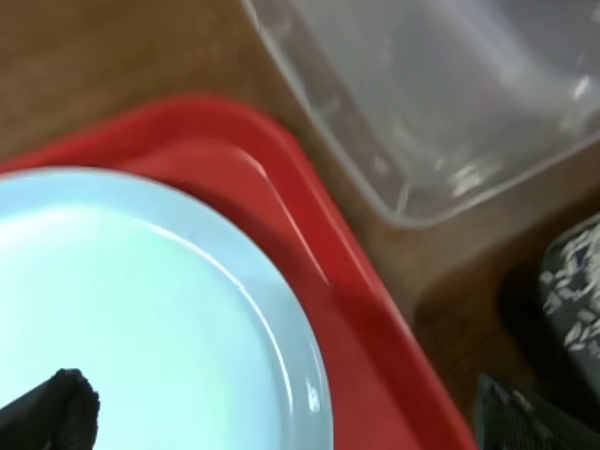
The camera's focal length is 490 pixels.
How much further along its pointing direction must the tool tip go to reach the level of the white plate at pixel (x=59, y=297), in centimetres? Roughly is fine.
8 cm along the approach axis.

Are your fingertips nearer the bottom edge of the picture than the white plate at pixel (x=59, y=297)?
Yes.

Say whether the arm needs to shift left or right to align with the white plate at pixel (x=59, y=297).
I'd say left.

